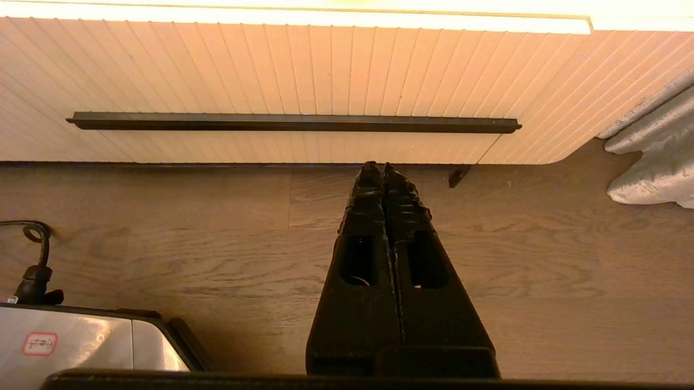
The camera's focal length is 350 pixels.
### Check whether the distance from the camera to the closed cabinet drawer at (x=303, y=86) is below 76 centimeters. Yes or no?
Yes

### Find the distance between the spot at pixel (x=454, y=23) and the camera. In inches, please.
13.0 inches

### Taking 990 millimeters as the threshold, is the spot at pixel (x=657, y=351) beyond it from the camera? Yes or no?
No

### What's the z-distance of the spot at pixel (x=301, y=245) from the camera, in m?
0.666 meters

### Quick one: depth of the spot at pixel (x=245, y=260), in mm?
652 millimeters

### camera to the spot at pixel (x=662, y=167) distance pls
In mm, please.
636 millimeters

